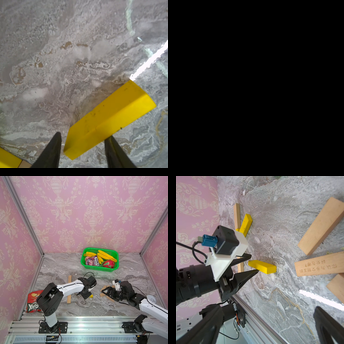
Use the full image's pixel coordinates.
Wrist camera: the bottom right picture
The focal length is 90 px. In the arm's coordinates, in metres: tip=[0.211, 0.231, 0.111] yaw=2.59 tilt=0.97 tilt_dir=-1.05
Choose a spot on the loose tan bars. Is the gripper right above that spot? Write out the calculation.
Loose tan bars: at (321, 225)
Spot straight below the gripper: (315, 288)
Gap right in the picture ~ 0.013 m
Gap up in the picture ~ 0.091 m
Picture right, in the arm's axes = (cos(yaw), sin(yaw)) = (cos(2.59), sin(2.59)) = (-0.852, 0.524)
Picture up, in the arm's axes = (-sin(yaw), cos(yaw)) = (-0.524, -0.852)
Move = gap right * picture right + gap up * picture up = 0.013 * (-0.852, 0.524) + 0.091 * (-0.524, -0.852) = (-0.059, -0.071) m
New position = tip + move = (0.211, 0.231) + (-0.059, -0.071) = (0.152, 0.160) m
Distance to move = sqrt((-0.059)**2 + (-0.071)**2) = 0.092 m
Lined up (within 0.02 m)? 0.092 >= 0.02, so no
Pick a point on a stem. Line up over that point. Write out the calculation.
Stem: at (236, 214)
Spot straight below the gripper: (315, 288)
Gap right in the picture ~ -0.292 m
Gap up in the picture ~ 0.189 m
Picture right, in the arm's axes = (cos(yaw), sin(yaw)) = (cos(2.59), sin(2.59)) = (-0.852, 0.524)
Picture up, in the arm's axes = (-sin(yaw), cos(yaw)) = (-0.524, -0.852)
Move = gap right * picture right + gap up * picture up = -0.292 * (-0.852, 0.524) + 0.189 * (-0.524, -0.852) = (0.150, -0.314) m
New position = tip + move = (0.211, 0.231) + (0.150, -0.314) = (0.361, -0.083) m
Distance to move = sqrt(0.150**2 + (-0.314)**2) = 0.348 m
Lined up before moving (within 0.02 m)? 0.348 >= 0.02, so no
